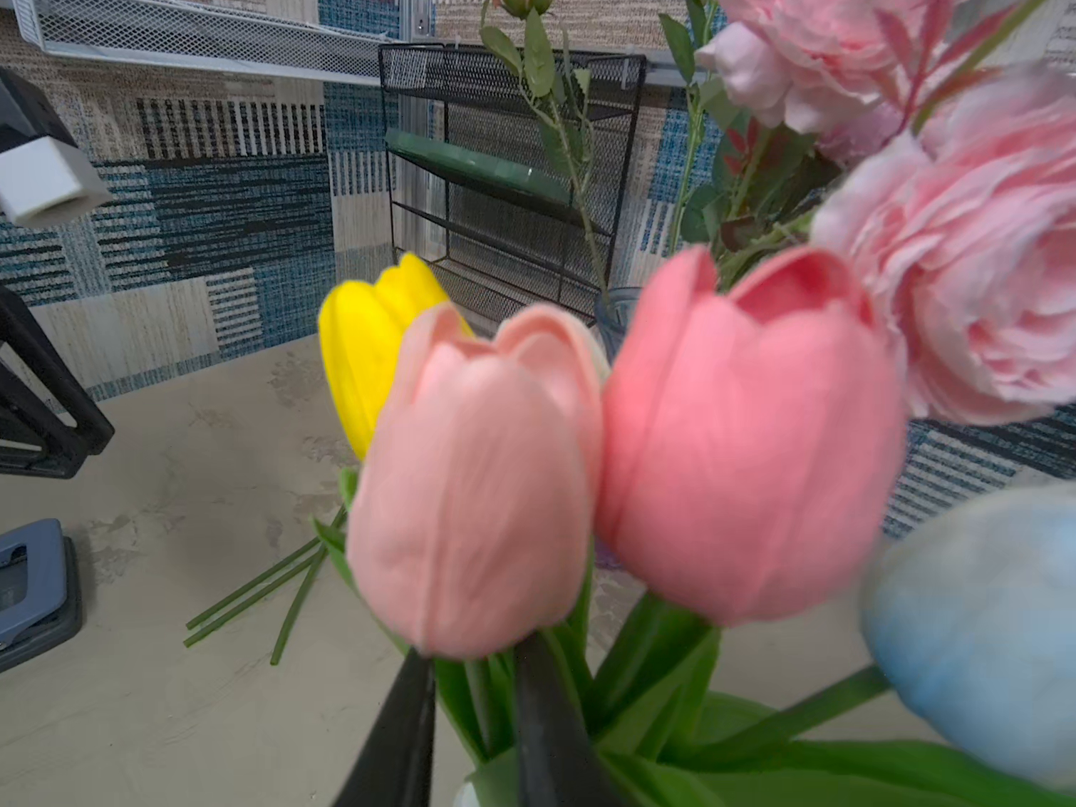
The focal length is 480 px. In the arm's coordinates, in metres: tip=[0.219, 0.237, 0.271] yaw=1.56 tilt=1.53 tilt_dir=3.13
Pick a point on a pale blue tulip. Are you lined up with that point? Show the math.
Pale blue tulip: pixel (1020, 639)
Where the gripper would land if lowered straight down: (474, 714)
Error right in the image ~ 0.071 m
Error up in the image ~ -0.016 m (measured in the arm's xy plane; from this camera angle, the point appears above the landing spot)
Image right, in the arm's axes = (cos(yaw), sin(yaw)) = (cos(1.56), sin(1.56)) = (0.011, 1.000)
Image up, in the arm's axes = (-sin(yaw), cos(yaw)) = (-1.000, 0.011)
Move = error right * image right + error up * image up = 0.071 * (0.011, 1.000) + (-0.016) * (-1.000, 0.011) = (0.017, 0.071) m
Target = tip + move = (0.219, 0.237) + (0.017, 0.071) = (0.236, 0.308) m
Length of the move = sqrt(0.017**2 + 0.071**2) = 0.073 m
Lined up (within 0.02 m)? 0.073 >= 0.02, so no
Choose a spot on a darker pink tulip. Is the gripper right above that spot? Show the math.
Darker pink tulip: pixel (742, 446)
Where the gripper would land if lowered straight down: (474, 714)
Error right in the image ~ 0.025 m
Error up in the image ~ -0.015 m (measured in the arm's xy plane; from this camera angle, the point appears above the landing spot)
Image right, in the arm's axes = (cos(yaw), sin(yaw)) = (cos(1.56), sin(1.56)) = (0.011, 1.000)
Image up, in the arm's axes = (-sin(yaw), cos(yaw)) = (-1.000, 0.011)
Move = error right * image right + error up * image up = 0.025 * (0.011, 1.000) + (-0.015) * (-1.000, 0.011) = (0.015, 0.025) m
Target = tip + move = (0.219, 0.237) + (0.015, 0.025) = (0.234, 0.262) m
Length of the move = sqrt(0.015**2 + 0.025**2) = 0.029 m
Lined up (within 0.02 m)? 0.029 >= 0.02, so no
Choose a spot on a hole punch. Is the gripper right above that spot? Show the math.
Hole punch: pixel (23, 599)
Where the gripper would land if lowered straight down: (474, 714)
Error right in the image ~ -0.327 m
Error up in the image ~ 0.181 m
Image right, in the arm's axes = (cos(yaw), sin(yaw)) = (cos(1.56), sin(1.56)) = (0.011, 1.000)
Image up, in the arm's axes = (-sin(yaw), cos(yaw)) = (-1.000, 0.011)
Move = error right * image right + error up * image up = -0.327 * (0.011, 1.000) + 0.181 * (-1.000, 0.011) = (-0.185, -0.325) m
Target = tip + move = (0.219, 0.237) + (-0.185, -0.325) = (0.034, -0.088) m
Length of the move = sqrt((-0.185)**2 + (-0.325)**2) = 0.374 m
Lined up (within 0.02 m)? 0.374 >= 0.02, so no
